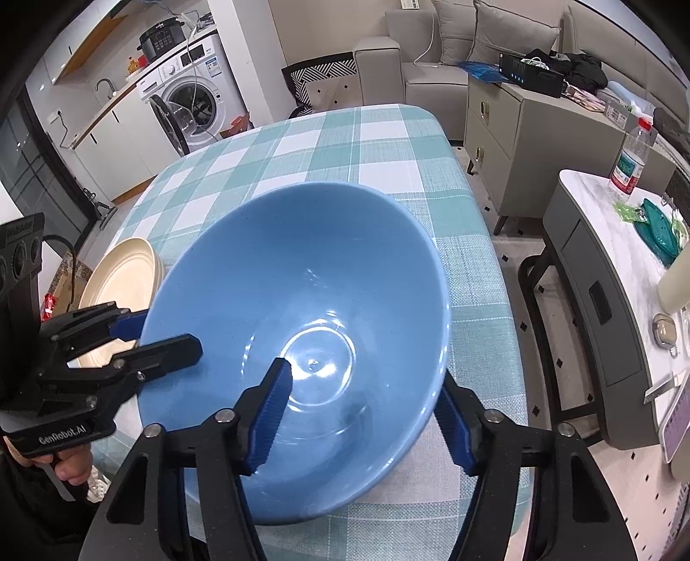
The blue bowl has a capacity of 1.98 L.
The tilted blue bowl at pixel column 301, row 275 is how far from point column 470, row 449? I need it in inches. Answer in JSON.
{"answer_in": 5.6}
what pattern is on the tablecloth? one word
Checkered
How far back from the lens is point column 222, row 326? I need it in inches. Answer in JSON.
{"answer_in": 6.4}
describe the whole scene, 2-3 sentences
A blue bowl is tipped up between gripper jaws above a cloth-covered table, with a cream-colored round dish to the left. A front-loading washer with its door open sits under a counter at the back left. On the right are a grey sofa, grey drawers and a side table holding a bottle with a red cap.
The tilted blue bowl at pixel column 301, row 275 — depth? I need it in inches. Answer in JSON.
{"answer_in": 6.8}
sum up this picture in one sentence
Black gripper jaws hold a tilted blue bowl over a table with a green and white cloth, in a room with a sofa and a washing machine.
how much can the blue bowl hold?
1.98 L
